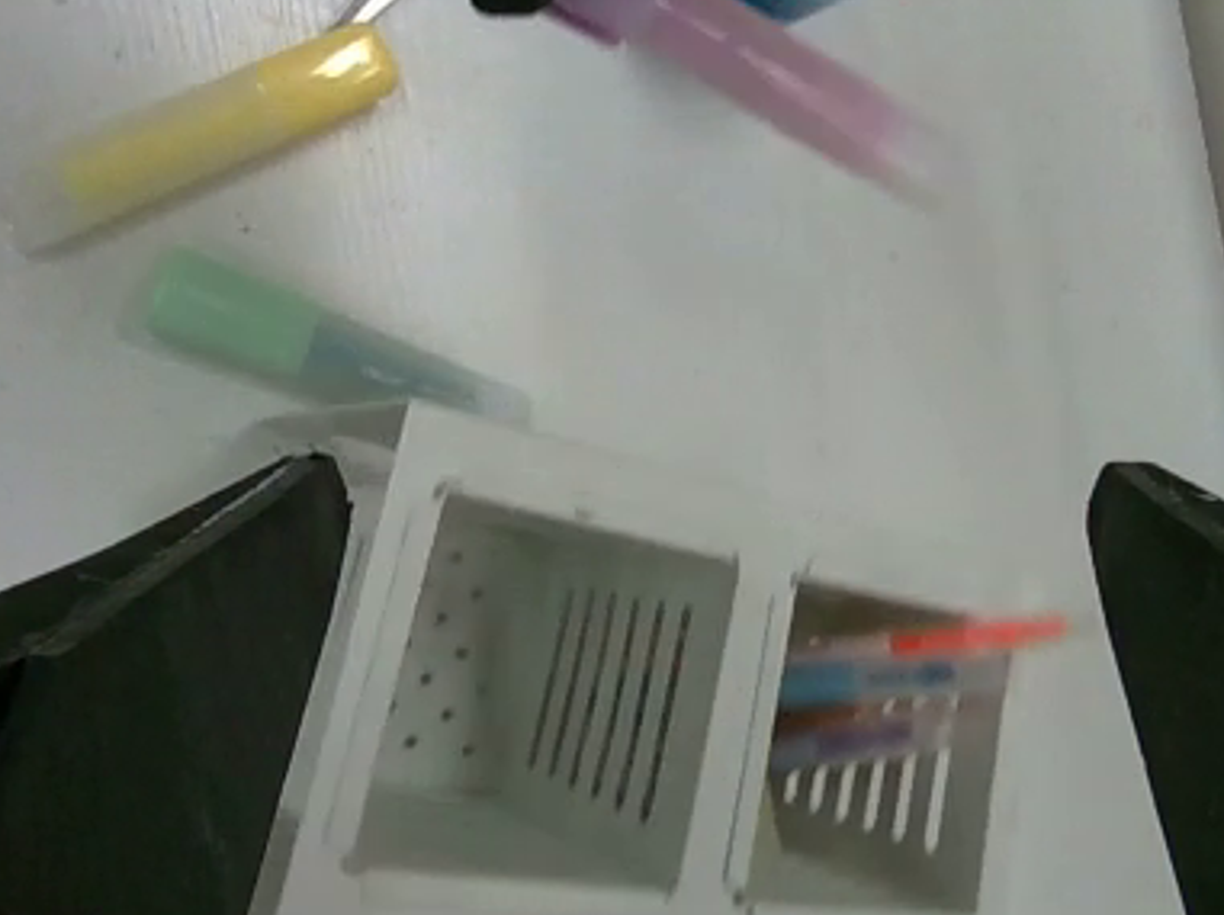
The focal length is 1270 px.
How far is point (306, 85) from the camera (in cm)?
36.5
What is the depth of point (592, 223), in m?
0.431
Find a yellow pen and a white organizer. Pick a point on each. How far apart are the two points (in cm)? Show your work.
Yellow pen: pixel (159, 152), depth ≈ 34.4 cm
White organizer: pixel (522, 794), depth ≈ 34.5 cm
Offset across the image ≈ 20.1 cm
Depth offset = 34.5 - 34.4 = 0.1 cm
Straight-line distance = sqrt(offset across the image^2 + depth offset^2) = sqrt(20.1^2 + 0.1^2) = 20.1 cm
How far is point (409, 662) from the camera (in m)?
0.353
